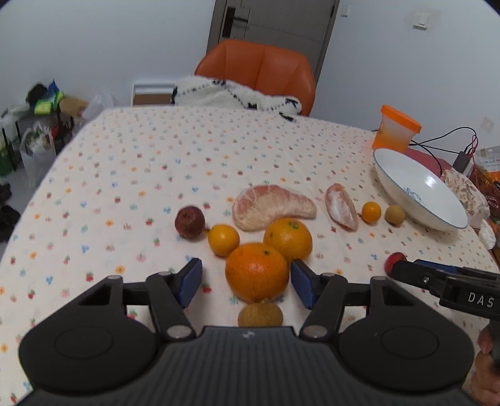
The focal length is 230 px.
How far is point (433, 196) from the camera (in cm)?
32.4
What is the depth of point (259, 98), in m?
0.769
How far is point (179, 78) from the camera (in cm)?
134.9
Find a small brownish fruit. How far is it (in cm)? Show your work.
Location: (190, 220)
Edges: (190, 205), (190, 238)
Size in pixels = 238 - 205 = 33 px
Real size: about 2.6 cm
Distance from the camera = focal length * real size / size in pixels = 230 * 2.6 / 33 = 18.1 cm
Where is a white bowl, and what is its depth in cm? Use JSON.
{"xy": [422, 195], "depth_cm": 32.7}
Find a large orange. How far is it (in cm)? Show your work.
Location: (257, 272)
Edges: (226, 278), (287, 265)
Size in pixels = sqrt((287 - 226)^2 + (278 - 265)^2) = 62 px
Real size: about 4.0 cm
Distance from the camera = focal length * real size / size in pixels = 230 * 4.0 / 62 = 14.8 cm
